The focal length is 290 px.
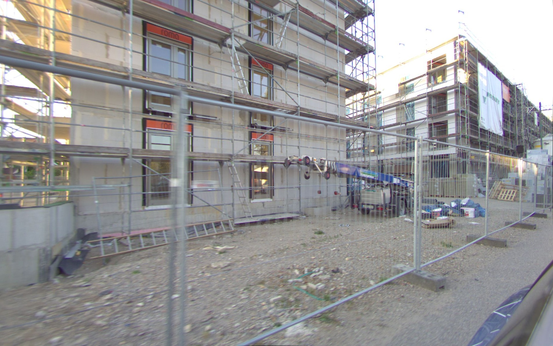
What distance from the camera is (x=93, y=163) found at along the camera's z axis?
781 centimetres

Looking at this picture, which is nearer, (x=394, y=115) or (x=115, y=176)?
(x=115, y=176)

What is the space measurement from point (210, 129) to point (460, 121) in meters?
27.4

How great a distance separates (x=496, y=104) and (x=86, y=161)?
117 ft

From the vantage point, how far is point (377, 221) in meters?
10.0

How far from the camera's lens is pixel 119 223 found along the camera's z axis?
8.08m

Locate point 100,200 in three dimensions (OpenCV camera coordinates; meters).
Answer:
(-4.74, 0.82, 7.90)

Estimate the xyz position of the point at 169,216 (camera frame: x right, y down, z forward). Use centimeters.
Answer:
(-325, 141, 903)

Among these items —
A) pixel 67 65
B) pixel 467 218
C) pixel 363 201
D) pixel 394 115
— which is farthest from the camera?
pixel 394 115

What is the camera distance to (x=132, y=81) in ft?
5.20

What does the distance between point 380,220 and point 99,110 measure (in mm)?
9641

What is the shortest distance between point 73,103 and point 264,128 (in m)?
5.58

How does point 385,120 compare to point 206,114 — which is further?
point 385,120

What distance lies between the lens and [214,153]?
349 inches

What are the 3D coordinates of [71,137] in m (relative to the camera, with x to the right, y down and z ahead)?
(-5.26, -0.80, 7.49)

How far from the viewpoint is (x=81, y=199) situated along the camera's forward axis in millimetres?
7607

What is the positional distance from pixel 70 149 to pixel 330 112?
9.64 meters

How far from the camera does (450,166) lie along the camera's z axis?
28334 millimetres

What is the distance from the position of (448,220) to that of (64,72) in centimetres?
887

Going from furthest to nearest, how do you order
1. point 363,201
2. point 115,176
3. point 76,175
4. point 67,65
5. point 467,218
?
point 363,201
point 467,218
point 76,175
point 115,176
point 67,65

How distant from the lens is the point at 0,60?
1235 mm

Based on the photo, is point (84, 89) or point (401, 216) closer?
point (84, 89)

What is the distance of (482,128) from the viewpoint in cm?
2862
